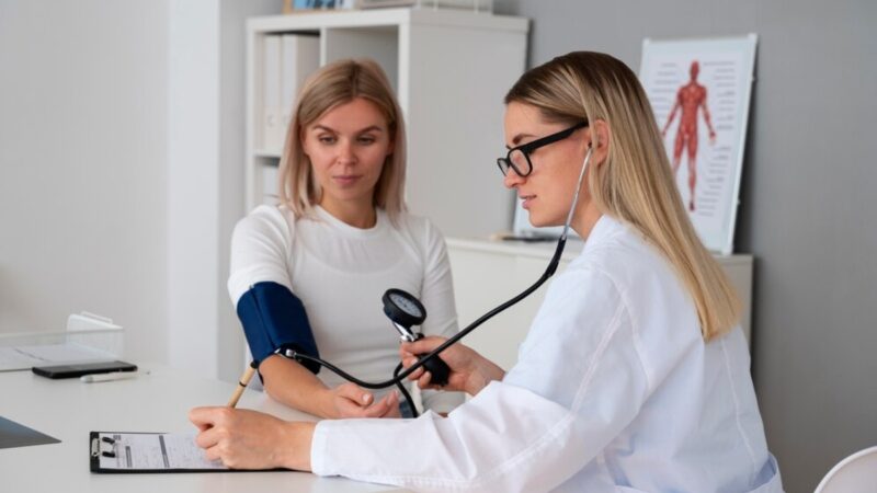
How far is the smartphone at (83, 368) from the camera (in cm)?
238.1
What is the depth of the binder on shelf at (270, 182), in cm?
422.3
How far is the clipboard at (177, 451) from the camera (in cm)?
179.4
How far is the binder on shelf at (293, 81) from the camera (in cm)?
409.0
